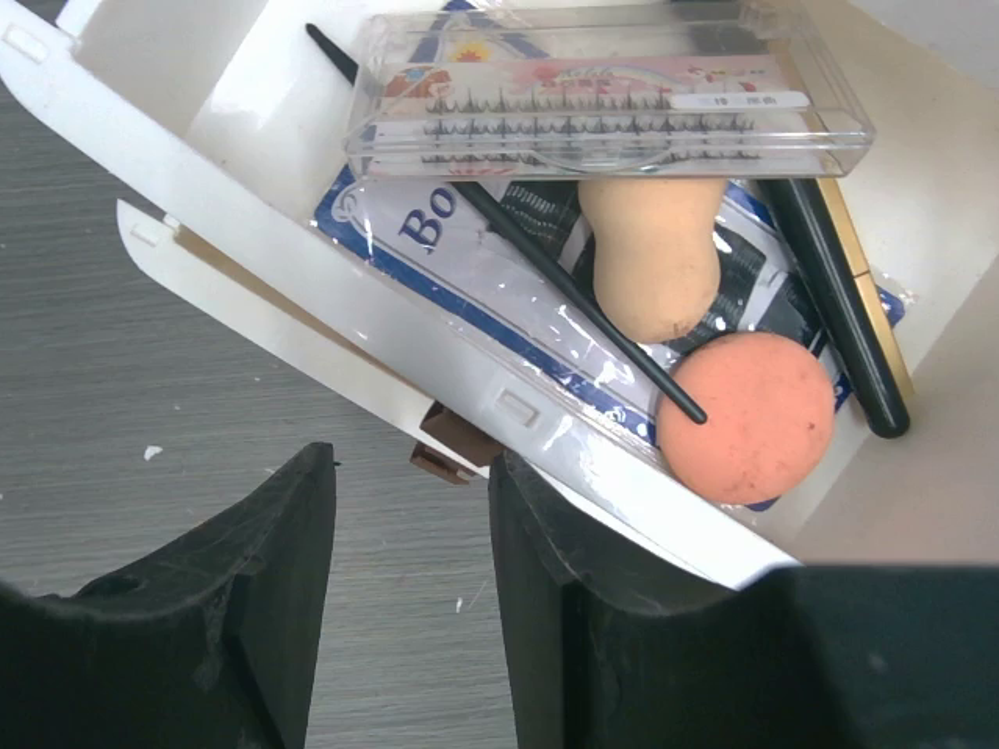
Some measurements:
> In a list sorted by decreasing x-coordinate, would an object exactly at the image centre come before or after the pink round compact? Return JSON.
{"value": "after"}
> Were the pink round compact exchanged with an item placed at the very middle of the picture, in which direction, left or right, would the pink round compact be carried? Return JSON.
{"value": "left"}
